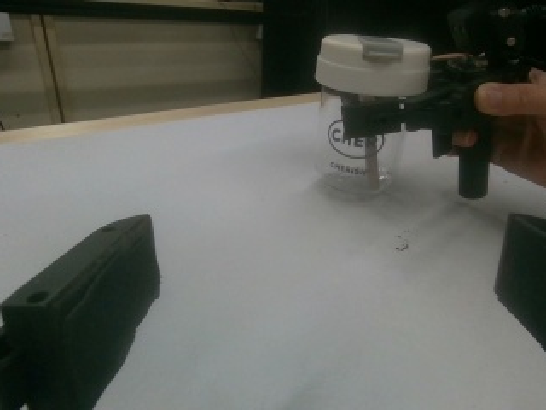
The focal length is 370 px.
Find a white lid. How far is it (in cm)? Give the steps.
Position in the image: (369, 65)
Endpoints: (318, 61), (429, 70)
Size in the image = √((429 - 318)² + (70 - 61)²) = 111 px
Actual size ≈ 7.8 cm
Depth = focal length × actual size / size in the image = 370 × 7.8 / 111 = 26.0 cm
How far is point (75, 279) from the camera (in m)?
0.063
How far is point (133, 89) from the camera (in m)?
1.499
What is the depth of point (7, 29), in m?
1.135
